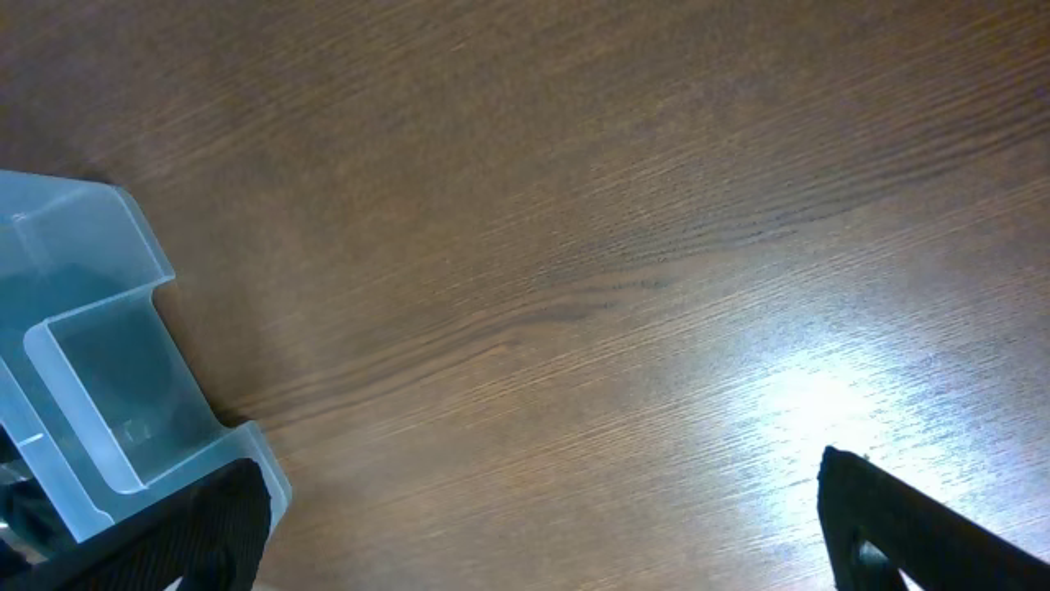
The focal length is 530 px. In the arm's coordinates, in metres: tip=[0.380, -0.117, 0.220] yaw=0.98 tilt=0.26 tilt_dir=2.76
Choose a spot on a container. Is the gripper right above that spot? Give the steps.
Container: pixel (118, 434)
Going straight down, the gripper lands at: (543, 286)
Error right in the picture ~ -0.207 m
Error up in the picture ~ -0.064 m
Picture right, in the arm's axes = (cos(yaw), sin(yaw)) = (cos(0.98), sin(0.98)) = (0.557, 0.830)
Picture up, in the arm's axes = (-sin(yaw), cos(yaw)) = (-0.830, 0.557)
Move = error right * picture right + error up * picture up = -0.207 * (0.557, 0.830) + (-0.064) * (-0.830, 0.557) = (-0.062, -0.207) m
Goal = tip + move = (0.380, -0.117) + (-0.062, -0.207) = (0.318, -0.324) m
Distance to move = sqrt((-0.062)**2 + (-0.207)**2) = 0.216 m
Lined up (within 0.02 m)? 0.216 >= 0.02, so no
